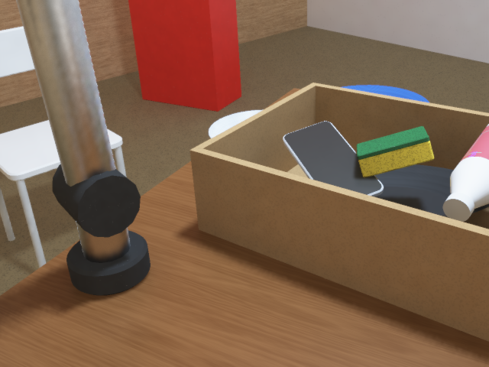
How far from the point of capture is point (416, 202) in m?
0.762

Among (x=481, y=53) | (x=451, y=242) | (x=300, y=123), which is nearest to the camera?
(x=451, y=242)

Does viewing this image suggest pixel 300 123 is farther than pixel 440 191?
Yes

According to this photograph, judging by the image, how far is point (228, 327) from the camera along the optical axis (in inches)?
24.46

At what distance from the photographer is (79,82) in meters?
0.580

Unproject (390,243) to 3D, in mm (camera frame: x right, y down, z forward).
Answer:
(152, 63, 607)

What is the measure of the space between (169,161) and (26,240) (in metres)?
0.879

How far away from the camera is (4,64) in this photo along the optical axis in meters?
2.223

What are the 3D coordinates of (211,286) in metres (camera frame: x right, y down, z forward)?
(-0.039, 0.121, 0.685)

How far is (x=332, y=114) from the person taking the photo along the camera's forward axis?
0.934m

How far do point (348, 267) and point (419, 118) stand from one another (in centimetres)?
30.0

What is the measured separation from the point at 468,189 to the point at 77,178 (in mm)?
426

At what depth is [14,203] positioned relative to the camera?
108.67 inches

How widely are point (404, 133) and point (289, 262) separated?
21.9 cm

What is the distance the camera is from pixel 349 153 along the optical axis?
0.757 metres

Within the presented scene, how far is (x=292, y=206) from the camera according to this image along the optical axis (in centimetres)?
67.1

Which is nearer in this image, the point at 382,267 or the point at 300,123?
the point at 382,267
